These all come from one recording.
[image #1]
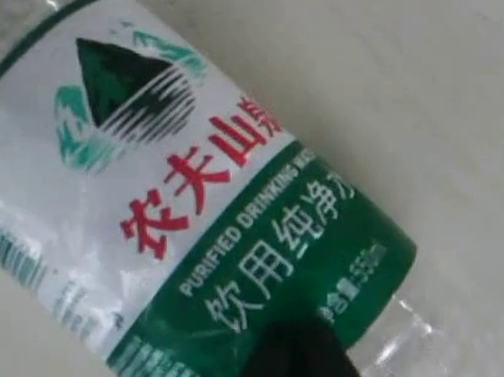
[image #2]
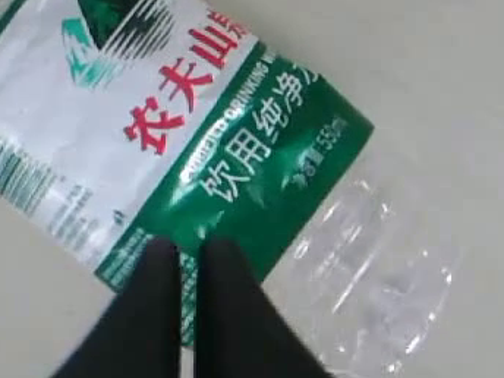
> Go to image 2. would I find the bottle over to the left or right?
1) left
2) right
1
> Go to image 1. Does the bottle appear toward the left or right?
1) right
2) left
2
